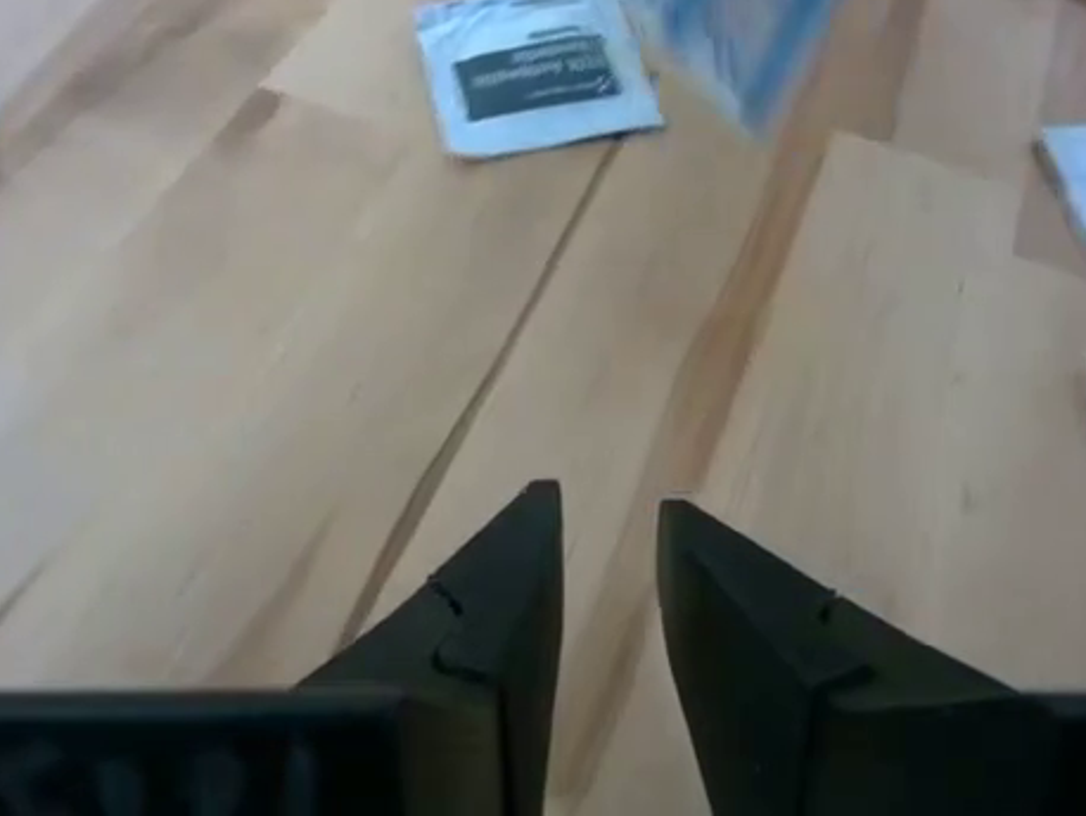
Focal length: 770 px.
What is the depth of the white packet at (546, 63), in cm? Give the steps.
Physical size ≈ 5.2 cm
Edges: (429, 86), (637, 47)
Size in the image = √((637 - 429)² + (86 - 47)²) = 212 px
Depth = focal length × physical size / size in the image = 770 × 5.2 / 212 = 18.9 cm
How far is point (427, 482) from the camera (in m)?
0.137
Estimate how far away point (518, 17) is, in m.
0.194
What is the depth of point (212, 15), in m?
0.196
